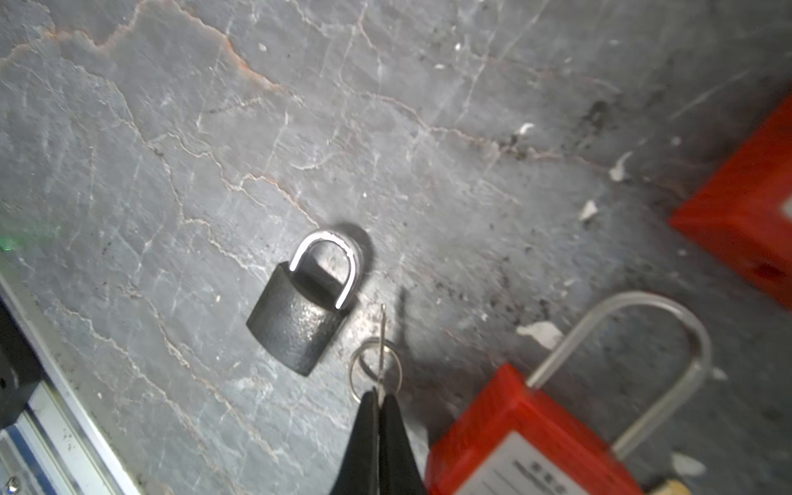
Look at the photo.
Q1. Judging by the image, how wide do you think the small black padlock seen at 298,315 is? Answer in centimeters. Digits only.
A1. 3.1

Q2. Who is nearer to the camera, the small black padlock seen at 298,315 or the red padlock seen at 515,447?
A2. red padlock

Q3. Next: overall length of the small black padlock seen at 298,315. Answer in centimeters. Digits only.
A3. 5.0

